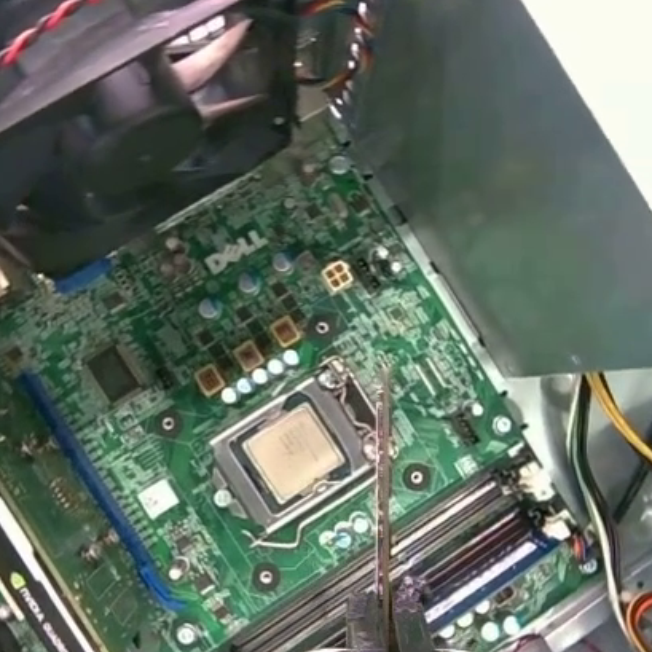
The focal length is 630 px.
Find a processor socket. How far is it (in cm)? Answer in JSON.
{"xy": [292, 458], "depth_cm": 25.8}
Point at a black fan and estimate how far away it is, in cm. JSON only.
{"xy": [161, 93], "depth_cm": 15.4}
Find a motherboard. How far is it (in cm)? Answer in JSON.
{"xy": [109, 466], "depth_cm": 25.7}
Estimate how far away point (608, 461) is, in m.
0.288
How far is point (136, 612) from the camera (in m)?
0.219
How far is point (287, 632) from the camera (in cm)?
25.7
